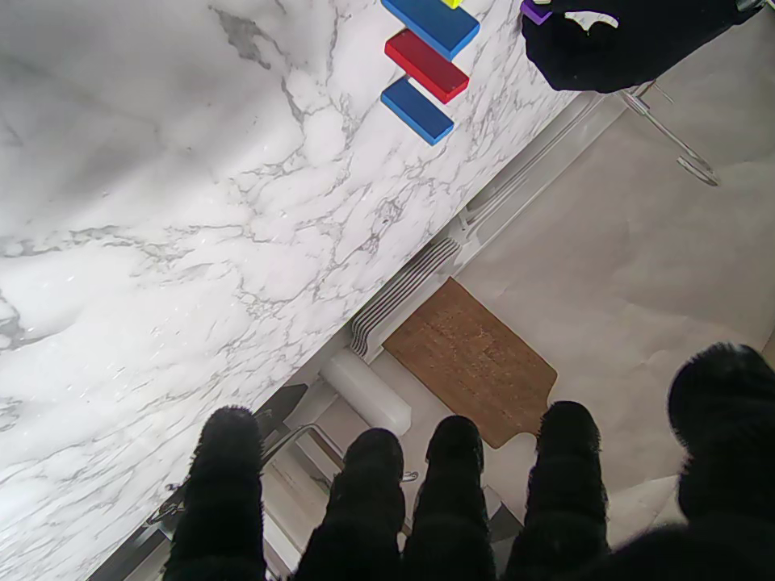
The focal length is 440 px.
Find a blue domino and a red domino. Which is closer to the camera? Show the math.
Blue domino: pixel (404, 99), depth ≈ 26.6 cm
Red domino: pixel (433, 71), depth ≈ 23.5 cm
Depths: 23.5 < 26.6
Closer to the camera: red domino
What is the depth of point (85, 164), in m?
0.14
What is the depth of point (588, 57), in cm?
33.5
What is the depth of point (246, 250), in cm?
26.7
